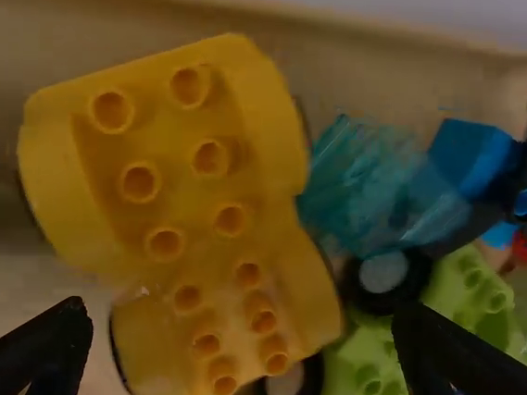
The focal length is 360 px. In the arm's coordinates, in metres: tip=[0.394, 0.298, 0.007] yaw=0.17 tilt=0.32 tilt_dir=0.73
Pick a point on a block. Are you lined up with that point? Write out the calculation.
Block: at (163, 163)
Where the gripper would land: (238, 314)
Offset right in the picture ≈ -0.017 m
Offset up in the picture ≈ 0.042 m
Picture right, in the arm's axes = (cos(yaw), sin(yaw)) = (cos(0.17), sin(0.17)) = (0.986, 0.169)
Picture up, in the arm's axes = (-sin(yaw), cos(yaw)) = (-0.169, 0.986)
Move = offset right × picture right + offset up × picture up = -0.017 × (0.986, 0.169) + 0.042 × (-0.169, 0.986) = (-0.024, 0.039) m
Target = tip + move = (0.394, 0.298) + (-0.024, 0.039) = (0.370, 0.337) m
Distance to move = √((-0.024)² + 0.039²) = 0.046 m
Lined up (within 0.02 m)? 0.046 ≥ 0.02, so no
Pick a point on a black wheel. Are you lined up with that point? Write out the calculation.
Black wheel: at (388, 280)
Where the gripper would land: (238, 314)
Offset right in the picture ≈ 0.049 m
Offset up in the picture ≈ 0.001 m
Picture right, in the arm's axes = (cos(yaw), sin(yaw)) = (cos(0.17), sin(0.17)) = (0.986, 0.169)
Picture up, in the arm's axes = (-sin(yaw), cos(yaw)) = (-0.169, 0.986)
Move = offset right × picture right + offset up × picture up = 0.049 × (0.986, 0.169) + 0.001 × (-0.169, 0.986) = (0.048, 0.009) m
Target = tip + move = (0.394, 0.298) + (0.048, 0.009) = (0.442, 0.307) m
Distance to move = √(0.048² + 0.009²) = 0.049 m
Lined up (within 0.02 m)? 0.049 ≥ 0.02, so no
